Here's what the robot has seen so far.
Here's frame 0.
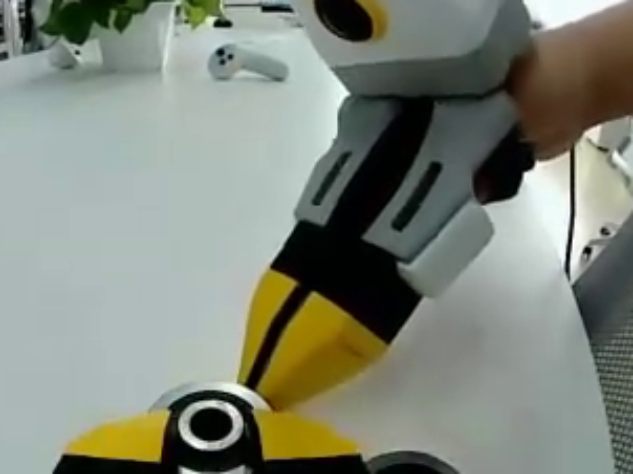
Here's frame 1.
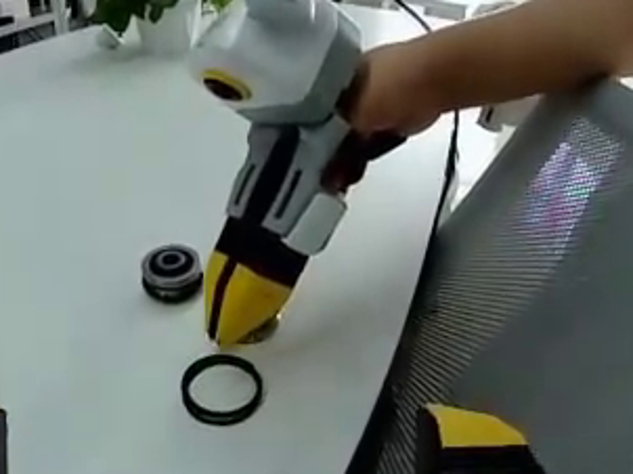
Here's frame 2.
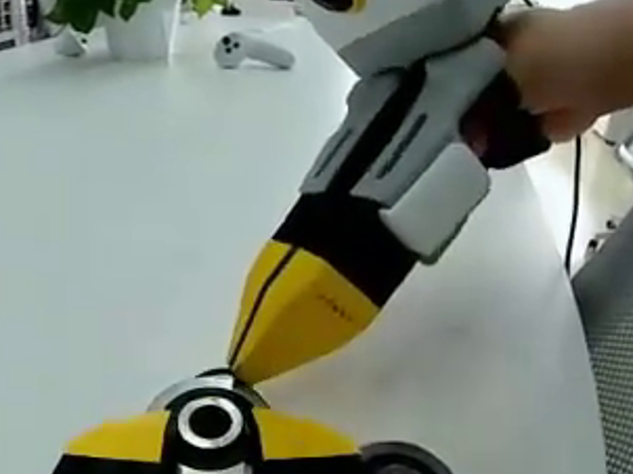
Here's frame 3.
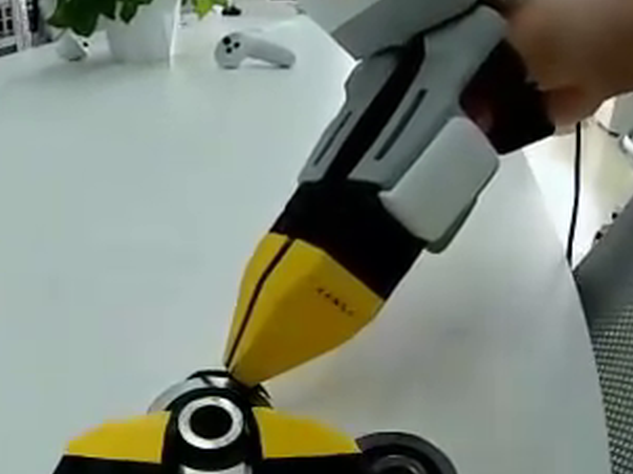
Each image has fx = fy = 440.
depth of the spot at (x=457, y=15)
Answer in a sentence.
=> The spot at (x=457, y=15) sits about 0.129 m away.
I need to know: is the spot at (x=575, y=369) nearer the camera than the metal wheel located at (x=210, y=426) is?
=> No.
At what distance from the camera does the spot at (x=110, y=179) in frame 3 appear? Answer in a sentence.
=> That's 0.298 m.
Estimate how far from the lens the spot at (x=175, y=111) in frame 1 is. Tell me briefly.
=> Around 0.572 m.
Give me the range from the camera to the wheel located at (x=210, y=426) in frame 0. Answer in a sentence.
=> It's about 0.125 m away.
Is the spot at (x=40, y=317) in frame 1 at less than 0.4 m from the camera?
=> Yes.
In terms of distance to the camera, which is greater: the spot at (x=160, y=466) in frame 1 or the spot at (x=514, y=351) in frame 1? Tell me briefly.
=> The spot at (x=514, y=351) in frame 1.
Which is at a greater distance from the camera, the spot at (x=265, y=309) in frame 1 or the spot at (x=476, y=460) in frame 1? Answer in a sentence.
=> The spot at (x=265, y=309) in frame 1 is further away.
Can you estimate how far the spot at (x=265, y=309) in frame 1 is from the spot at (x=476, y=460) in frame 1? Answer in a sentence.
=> The distance is about 0.156 m.
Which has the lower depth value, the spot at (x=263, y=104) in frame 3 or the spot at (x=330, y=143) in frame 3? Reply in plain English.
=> The spot at (x=330, y=143) in frame 3, by the look of it.
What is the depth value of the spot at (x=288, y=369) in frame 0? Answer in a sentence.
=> I'd say 0.138 m.
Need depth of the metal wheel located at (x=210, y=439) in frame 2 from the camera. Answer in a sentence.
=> I'd estimate 0.125 m.
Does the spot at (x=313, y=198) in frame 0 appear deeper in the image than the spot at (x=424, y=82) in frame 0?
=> Yes.
